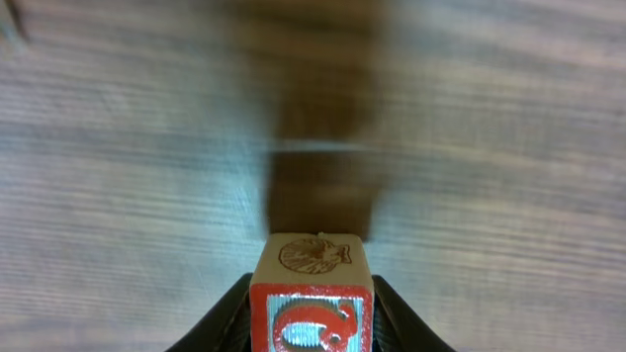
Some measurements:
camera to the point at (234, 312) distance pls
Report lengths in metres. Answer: 0.069 metres.
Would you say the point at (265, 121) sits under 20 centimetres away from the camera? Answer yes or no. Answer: Yes.
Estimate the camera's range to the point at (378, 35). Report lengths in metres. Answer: 0.074 metres.
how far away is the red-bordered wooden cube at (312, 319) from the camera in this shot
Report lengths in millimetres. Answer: 80 millimetres.
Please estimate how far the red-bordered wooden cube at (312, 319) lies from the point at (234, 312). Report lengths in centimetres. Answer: 2.1 centimetres.
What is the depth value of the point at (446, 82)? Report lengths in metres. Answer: 0.079 metres.
